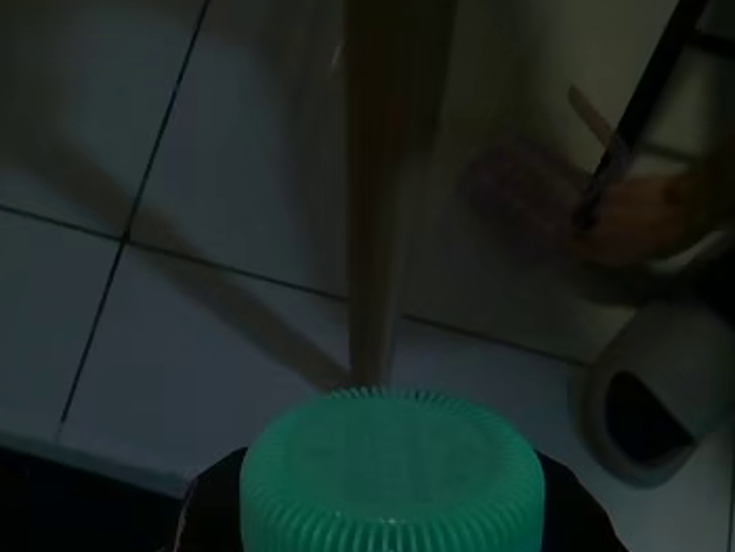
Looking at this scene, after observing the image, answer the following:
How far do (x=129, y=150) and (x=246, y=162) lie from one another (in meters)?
0.093

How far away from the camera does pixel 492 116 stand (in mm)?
735

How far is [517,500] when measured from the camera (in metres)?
0.070

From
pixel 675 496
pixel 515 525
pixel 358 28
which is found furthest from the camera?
pixel 675 496

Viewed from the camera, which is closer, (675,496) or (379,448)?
(379,448)

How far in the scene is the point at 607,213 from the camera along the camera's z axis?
0.655m

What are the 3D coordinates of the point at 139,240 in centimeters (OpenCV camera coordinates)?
(-17.3, -2.7, 63.7)

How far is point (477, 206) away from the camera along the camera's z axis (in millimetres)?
701

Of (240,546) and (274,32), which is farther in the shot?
(274,32)

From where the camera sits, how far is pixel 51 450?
56.0cm

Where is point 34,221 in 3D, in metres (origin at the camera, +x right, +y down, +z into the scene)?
(-0.251, -0.042, 0.627)

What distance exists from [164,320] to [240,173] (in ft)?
0.454

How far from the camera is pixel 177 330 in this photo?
0.613m

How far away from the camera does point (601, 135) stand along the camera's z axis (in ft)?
2.458

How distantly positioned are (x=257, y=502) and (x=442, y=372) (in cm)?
57.7

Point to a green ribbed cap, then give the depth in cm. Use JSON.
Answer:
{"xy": [393, 527], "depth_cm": 6.5}

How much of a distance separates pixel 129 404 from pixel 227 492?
0.533 m

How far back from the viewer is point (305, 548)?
0.213 ft
